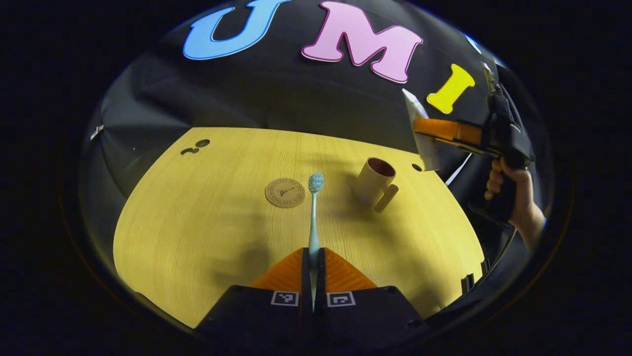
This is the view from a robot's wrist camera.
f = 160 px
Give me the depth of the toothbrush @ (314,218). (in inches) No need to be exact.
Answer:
6 inches
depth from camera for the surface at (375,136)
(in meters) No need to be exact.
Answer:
0.58 meters
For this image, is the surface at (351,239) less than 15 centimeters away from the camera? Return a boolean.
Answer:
false
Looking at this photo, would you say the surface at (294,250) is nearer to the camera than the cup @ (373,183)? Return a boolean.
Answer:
true
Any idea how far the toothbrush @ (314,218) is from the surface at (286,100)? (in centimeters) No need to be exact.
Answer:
46 centimeters
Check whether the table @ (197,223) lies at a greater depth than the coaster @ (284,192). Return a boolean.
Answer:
false
